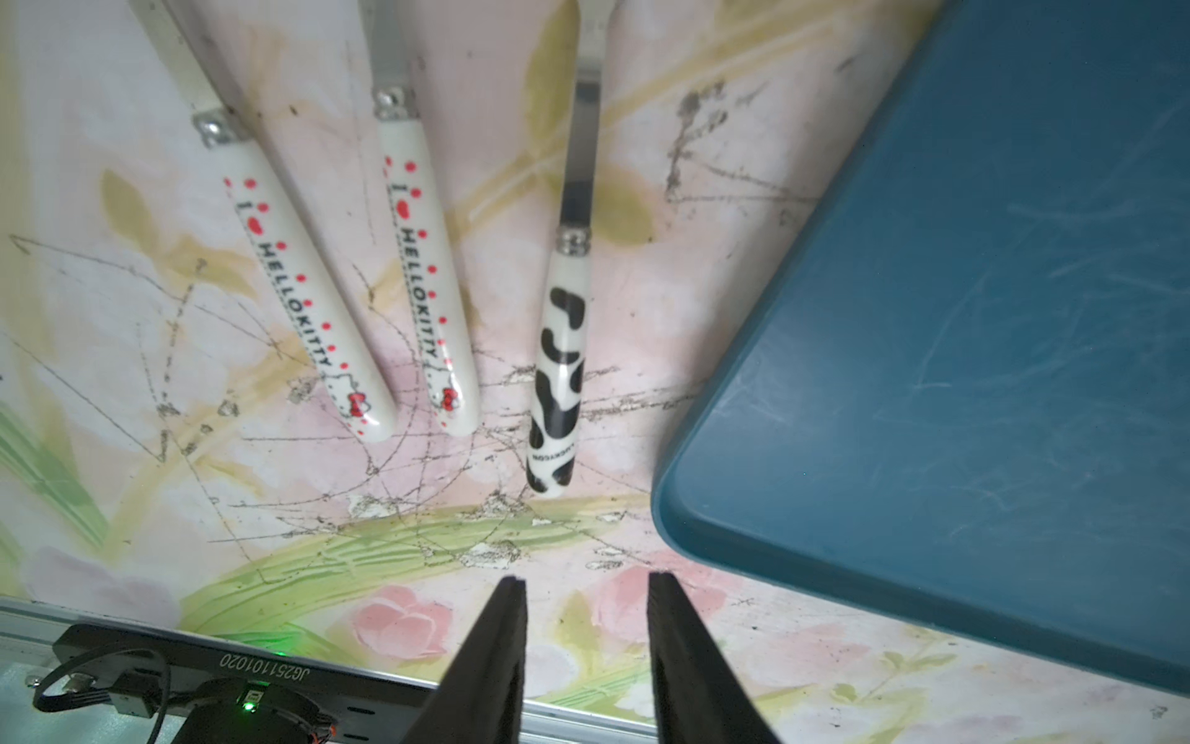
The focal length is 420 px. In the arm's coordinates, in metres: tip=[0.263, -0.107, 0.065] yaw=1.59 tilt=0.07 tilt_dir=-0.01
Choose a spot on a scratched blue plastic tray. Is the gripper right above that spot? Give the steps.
Scratched blue plastic tray: pixel (927, 456)
Spot straight below the gripper: (589, 435)
Gap right in the picture ≈ 0.107 m
Gap up in the picture ≈ 0.001 m
Picture right, in the arm's axes = (cos(yaw), sin(yaw)) = (cos(1.59), sin(1.59)) = (-0.019, 1.000)
Picture up, in the arm's axes = (-sin(yaw), cos(yaw)) = (-1.000, -0.019)
Move = gap right · picture right + gap up · picture up = 0.107 · (-0.019, 1.000) + 0.001 · (-1.000, -0.019) = (-0.003, 0.107) m
Goal = tip + move = (0.263, -0.107) + (-0.003, 0.107) = (0.260, 0.000) m
Length of the move = √((-0.003)² + 0.107²) = 0.107 m
Lined up (within 0.02 m)? 0.107 ≥ 0.02, so no
